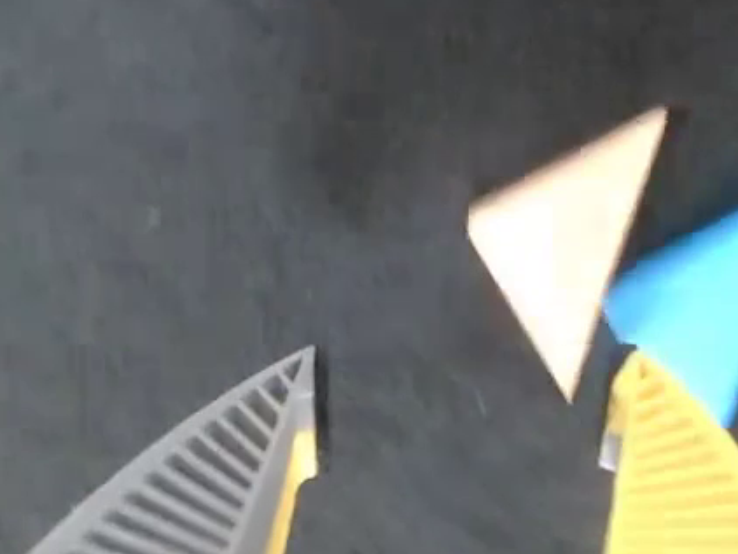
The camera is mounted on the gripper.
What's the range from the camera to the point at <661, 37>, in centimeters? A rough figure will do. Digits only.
12

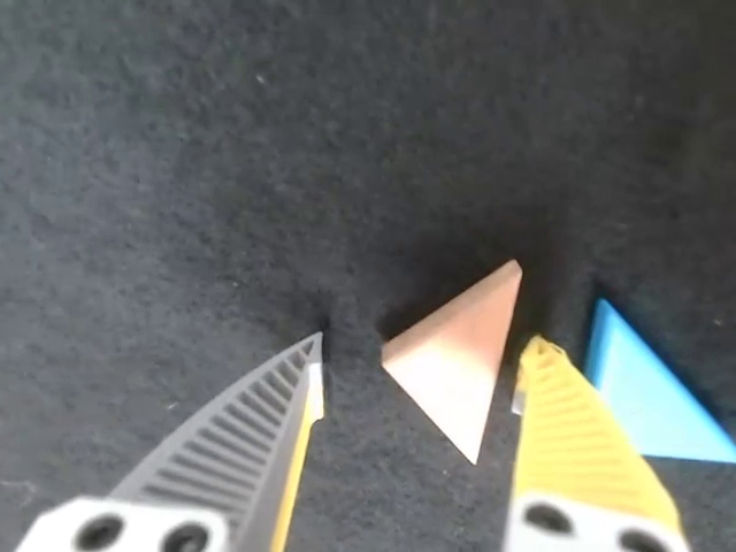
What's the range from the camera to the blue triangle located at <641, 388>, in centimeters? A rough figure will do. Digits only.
11

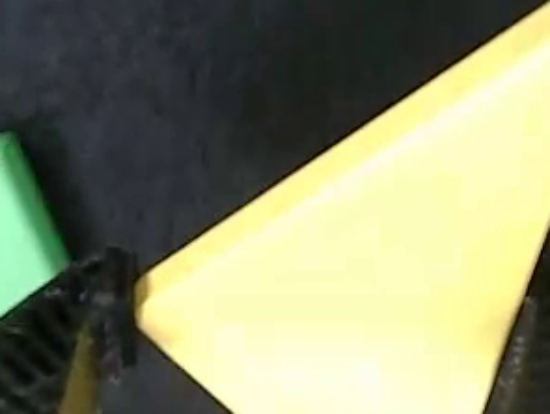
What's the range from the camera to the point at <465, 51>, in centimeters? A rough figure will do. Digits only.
13

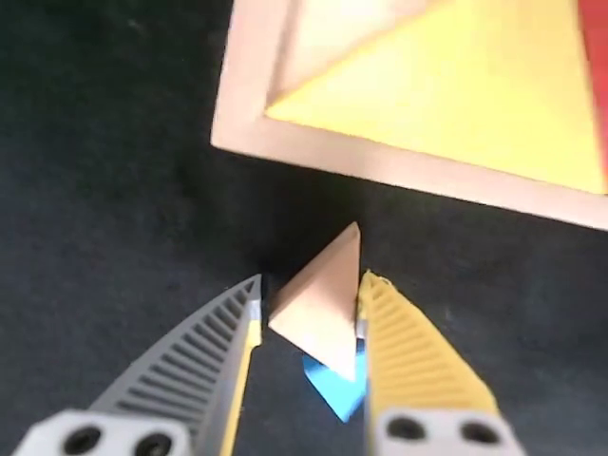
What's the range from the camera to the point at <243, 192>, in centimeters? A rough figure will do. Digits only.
11

